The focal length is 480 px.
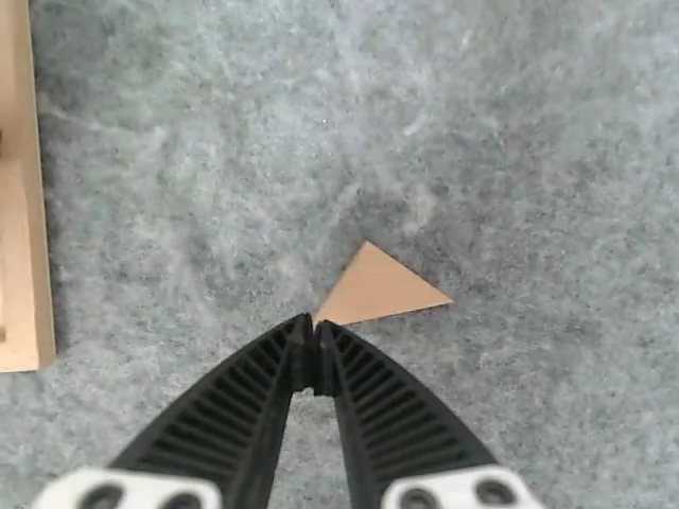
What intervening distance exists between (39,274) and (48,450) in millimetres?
59

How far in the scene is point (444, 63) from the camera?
155mm

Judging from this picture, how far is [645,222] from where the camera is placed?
16.0cm

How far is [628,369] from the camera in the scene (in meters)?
0.162

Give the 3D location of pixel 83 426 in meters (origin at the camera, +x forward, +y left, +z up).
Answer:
(0.159, 0.083, -0.059)

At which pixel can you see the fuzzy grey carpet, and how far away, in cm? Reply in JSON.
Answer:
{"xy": [530, 127], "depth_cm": 15.7}

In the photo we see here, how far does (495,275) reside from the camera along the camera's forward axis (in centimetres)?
15.9

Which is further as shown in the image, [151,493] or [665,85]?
[665,85]

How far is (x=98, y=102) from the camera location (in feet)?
0.509

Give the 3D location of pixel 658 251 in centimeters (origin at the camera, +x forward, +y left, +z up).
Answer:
(16.0, -10.7, -0.1)

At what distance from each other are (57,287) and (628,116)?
194 mm

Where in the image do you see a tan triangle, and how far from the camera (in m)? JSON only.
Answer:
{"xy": [377, 286], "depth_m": 0.150}

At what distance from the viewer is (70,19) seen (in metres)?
0.154

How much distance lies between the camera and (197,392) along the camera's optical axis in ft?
0.313

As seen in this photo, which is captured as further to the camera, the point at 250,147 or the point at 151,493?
the point at 250,147

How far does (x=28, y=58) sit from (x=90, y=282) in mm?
74

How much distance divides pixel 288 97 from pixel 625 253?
12.2 centimetres

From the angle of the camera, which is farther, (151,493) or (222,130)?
(222,130)

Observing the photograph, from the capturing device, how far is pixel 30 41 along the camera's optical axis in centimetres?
15.4
